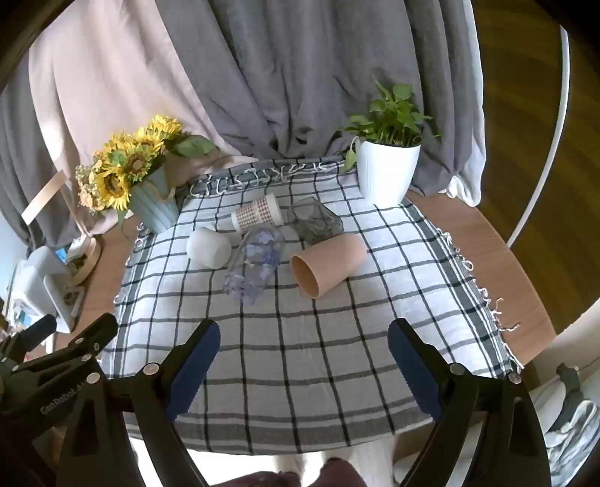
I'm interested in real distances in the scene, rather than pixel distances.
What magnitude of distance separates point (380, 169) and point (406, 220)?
0.124m

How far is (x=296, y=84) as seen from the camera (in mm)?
422

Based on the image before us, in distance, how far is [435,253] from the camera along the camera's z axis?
1.297ft

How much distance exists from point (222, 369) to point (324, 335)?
15.8 cm

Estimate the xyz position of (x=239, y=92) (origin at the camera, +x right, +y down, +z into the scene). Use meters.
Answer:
(-0.143, -0.365, 0.405)

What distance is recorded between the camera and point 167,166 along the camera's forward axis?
45.0 centimetres

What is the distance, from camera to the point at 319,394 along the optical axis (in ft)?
0.860

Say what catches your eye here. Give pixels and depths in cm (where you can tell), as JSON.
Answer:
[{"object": "patterned white cup", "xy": [257, 217]}, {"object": "peach cup", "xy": [327, 266], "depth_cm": 32.2}, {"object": "clear plastic cup", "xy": [255, 264]}, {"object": "checked cloth", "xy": [300, 356], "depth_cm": 30.0}, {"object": "green plant", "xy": [386, 172], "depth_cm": 42.4}, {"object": "dark glass cup", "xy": [315, 221]}]

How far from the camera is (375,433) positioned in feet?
0.713

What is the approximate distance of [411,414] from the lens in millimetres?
225

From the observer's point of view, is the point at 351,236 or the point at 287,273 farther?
the point at 287,273

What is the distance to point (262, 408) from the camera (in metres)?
0.253

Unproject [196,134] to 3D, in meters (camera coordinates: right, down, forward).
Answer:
(-0.272, -0.312, 0.484)

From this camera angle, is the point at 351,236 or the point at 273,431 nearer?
the point at 273,431

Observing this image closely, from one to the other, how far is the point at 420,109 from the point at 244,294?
535 millimetres

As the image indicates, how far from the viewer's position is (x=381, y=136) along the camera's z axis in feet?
1.362

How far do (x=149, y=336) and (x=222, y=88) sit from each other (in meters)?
0.535

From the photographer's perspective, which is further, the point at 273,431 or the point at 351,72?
the point at 351,72
